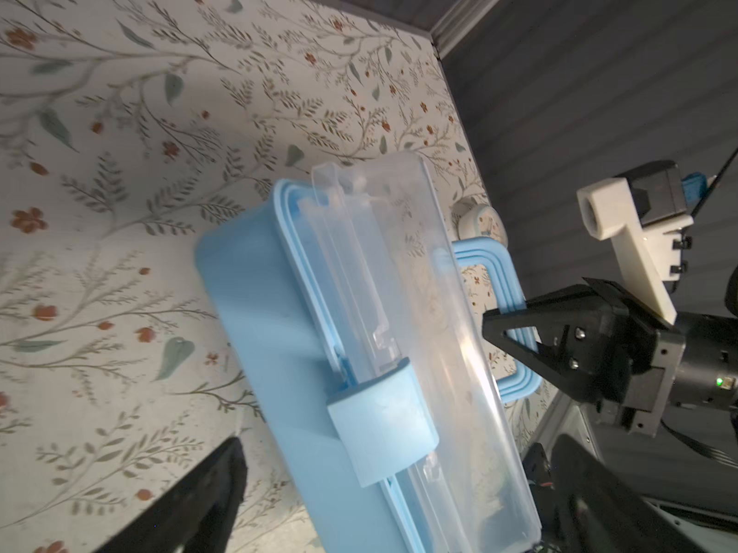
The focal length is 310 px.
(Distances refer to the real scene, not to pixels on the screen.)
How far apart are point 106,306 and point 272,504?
0.199m

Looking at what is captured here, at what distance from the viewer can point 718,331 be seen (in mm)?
173

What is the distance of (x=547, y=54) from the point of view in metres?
0.528

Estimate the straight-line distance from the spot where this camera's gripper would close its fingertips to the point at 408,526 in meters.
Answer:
0.075

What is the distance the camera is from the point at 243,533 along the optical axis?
0.859 ft

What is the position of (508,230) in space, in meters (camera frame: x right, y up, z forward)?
(0.314, 0.097, 0.670)

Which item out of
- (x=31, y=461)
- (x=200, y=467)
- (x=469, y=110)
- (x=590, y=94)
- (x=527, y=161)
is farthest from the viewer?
(x=469, y=110)

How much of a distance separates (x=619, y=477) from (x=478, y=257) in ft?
2.504

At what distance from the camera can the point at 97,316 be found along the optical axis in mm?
244

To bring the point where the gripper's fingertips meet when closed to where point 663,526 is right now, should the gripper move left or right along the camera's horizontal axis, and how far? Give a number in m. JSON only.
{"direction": "right", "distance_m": 0.051}

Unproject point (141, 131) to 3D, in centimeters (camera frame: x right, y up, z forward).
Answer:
(-19.3, 11.6, 28.6)

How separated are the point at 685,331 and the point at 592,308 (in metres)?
0.058

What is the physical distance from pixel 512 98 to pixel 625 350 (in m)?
0.573

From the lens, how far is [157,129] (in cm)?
29.4

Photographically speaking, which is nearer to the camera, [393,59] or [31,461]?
[31,461]

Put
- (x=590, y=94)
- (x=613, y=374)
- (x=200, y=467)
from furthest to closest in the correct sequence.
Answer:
1. (x=590, y=94)
2. (x=613, y=374)
3. (x=200, y=467)

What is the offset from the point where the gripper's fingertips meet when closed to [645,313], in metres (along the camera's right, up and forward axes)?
(0.162, 0.030, 0.083)

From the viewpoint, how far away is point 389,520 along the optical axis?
154 mm

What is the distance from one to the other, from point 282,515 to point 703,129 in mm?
699

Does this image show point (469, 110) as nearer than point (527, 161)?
No

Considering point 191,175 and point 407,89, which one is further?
point 407,89

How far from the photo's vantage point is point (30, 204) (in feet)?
0.781

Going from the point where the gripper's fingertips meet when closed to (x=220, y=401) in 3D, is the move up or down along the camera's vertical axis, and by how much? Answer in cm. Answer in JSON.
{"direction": "down", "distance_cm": 4.7}

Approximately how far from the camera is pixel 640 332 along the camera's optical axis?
0.557ft

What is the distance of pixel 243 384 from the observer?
0.287 meters

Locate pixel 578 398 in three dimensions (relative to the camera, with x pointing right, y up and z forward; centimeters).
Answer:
(14.3, -7.7, 19.9)

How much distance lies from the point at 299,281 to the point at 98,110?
25.9cm
